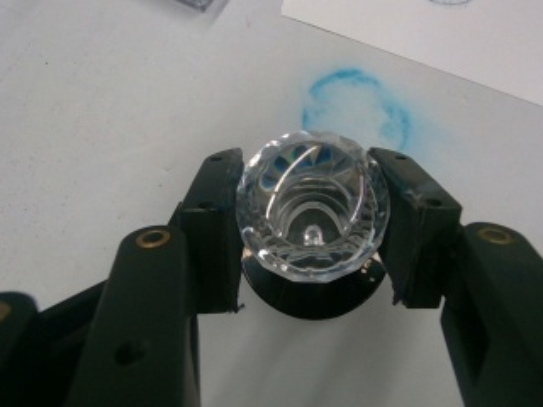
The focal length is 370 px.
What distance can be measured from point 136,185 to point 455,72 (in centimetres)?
14.7

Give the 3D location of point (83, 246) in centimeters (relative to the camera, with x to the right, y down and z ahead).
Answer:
(-7.7, 1.8, 15.4)

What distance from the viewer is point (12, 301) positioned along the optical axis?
0.062 metres

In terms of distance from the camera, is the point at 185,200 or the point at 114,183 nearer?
the point at 185,200

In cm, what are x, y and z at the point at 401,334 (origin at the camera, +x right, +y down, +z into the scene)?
(4.9, 4.9, 13.5)

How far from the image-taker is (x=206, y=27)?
0.573ft

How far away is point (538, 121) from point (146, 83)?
0.566 ft

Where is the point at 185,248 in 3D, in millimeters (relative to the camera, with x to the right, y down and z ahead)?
(-17, 9, 76)

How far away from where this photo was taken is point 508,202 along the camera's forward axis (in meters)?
0.143

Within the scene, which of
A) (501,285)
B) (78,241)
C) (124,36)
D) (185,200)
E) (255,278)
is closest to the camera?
(501,285)

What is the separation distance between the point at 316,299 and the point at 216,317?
40mm

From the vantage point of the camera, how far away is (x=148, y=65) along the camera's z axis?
17.3cm

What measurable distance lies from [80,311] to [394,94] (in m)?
0.143

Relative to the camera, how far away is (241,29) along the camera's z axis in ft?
0.567

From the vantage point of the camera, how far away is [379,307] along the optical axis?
13.8 cm

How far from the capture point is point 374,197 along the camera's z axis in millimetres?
95

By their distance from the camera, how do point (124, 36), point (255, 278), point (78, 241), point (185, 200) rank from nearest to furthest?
1. point (185, 200)
2. point (255, 278)
3. point (78, 241)
4. point (124, 36)

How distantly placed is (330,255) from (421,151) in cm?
8.4

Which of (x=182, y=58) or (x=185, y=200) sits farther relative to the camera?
(x=182, y=58)

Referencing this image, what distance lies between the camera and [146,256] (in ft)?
0.238

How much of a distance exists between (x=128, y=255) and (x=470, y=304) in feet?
0.223

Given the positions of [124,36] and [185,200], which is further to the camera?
[124,36]

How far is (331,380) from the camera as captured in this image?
0.133 meters
